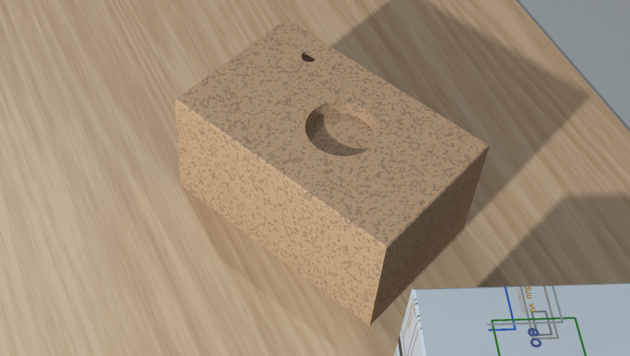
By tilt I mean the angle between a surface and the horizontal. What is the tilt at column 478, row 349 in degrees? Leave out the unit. 0
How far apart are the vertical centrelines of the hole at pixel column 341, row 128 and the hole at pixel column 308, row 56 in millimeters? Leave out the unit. 34
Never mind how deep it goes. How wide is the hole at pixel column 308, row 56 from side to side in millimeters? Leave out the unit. 5
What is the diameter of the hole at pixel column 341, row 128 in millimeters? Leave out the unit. 23
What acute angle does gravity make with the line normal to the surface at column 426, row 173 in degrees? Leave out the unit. 0
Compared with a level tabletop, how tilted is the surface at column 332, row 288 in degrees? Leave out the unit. 90
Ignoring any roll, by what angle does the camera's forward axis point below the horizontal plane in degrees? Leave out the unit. 51
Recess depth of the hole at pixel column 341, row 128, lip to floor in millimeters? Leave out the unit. 5
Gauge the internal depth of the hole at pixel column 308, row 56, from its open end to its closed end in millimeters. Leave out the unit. 4
